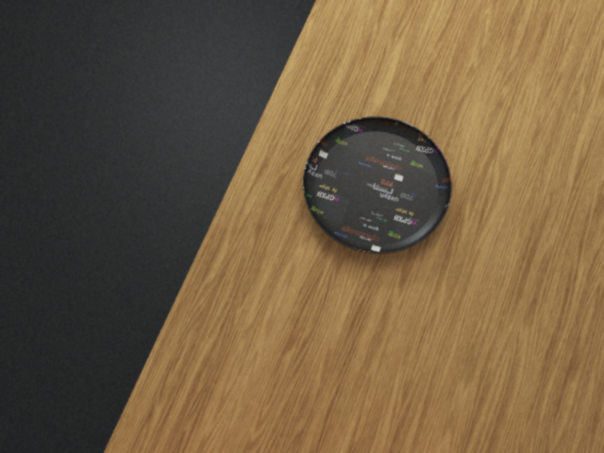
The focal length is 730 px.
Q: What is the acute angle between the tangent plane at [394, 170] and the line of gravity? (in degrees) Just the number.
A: 90
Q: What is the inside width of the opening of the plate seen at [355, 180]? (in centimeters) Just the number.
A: 16.9
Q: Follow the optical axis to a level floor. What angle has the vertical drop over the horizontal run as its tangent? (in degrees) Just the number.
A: 70
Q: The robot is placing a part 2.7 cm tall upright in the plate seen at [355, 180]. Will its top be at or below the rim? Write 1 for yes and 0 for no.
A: 0
